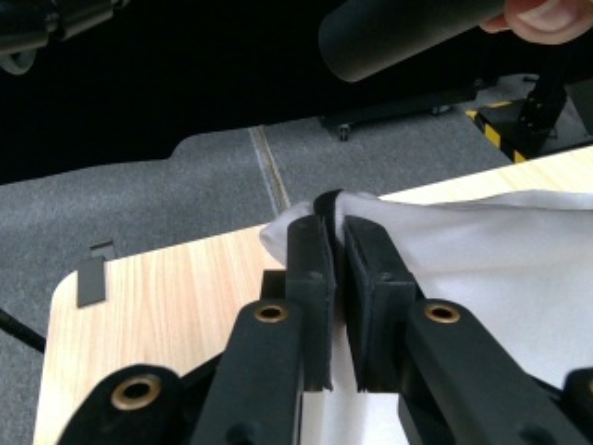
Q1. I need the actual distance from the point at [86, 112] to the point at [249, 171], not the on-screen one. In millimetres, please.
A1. 512 mm

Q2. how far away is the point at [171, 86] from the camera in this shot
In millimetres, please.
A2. 1079 mm

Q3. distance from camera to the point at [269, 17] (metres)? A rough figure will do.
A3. 1.03 m

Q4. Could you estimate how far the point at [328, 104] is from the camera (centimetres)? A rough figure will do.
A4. 130 cm

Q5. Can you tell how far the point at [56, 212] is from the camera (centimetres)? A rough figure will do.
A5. 127 cm

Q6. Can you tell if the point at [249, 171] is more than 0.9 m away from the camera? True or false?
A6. True

